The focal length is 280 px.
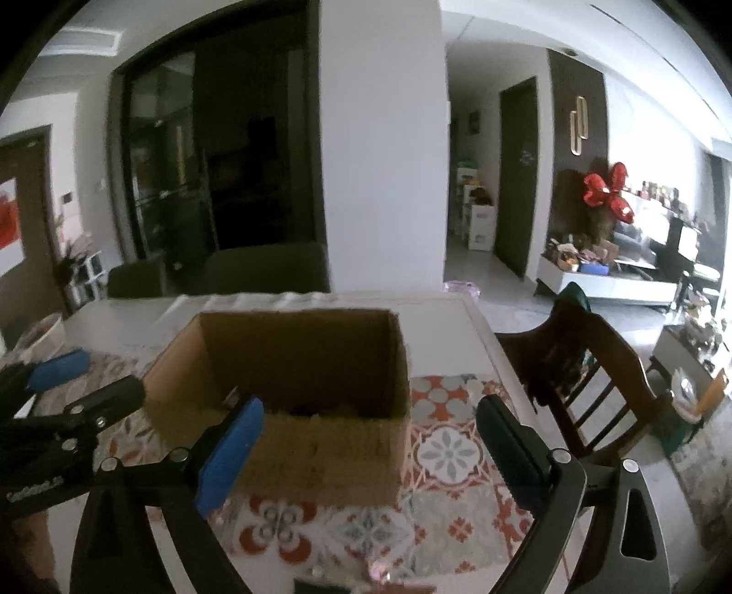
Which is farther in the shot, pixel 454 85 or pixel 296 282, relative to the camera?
pixel 454 85

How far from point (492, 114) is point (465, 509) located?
12.975 ft

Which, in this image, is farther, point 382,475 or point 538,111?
point 538,111

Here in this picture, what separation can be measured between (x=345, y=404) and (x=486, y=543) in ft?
0.79

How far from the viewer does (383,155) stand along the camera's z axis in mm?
1171

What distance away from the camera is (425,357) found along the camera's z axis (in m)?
0.46

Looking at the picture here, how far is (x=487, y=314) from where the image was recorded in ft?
6.67

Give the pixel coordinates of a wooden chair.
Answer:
(590, 379)

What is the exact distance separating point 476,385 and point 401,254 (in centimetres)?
111.0

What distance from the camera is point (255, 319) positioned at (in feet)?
0.96

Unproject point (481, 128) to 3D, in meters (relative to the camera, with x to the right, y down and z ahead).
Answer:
(1.536, -2.573, 3.043)

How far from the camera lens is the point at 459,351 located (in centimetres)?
46.7

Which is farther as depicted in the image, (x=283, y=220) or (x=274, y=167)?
(x=283, y=220)

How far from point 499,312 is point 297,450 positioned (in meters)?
2.15

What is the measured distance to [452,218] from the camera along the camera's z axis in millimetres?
3738

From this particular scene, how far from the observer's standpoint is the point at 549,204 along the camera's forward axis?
1908mm

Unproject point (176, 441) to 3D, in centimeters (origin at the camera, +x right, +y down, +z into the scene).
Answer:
(-17.6, 11.5, 19.3)

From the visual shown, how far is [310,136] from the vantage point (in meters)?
1.12
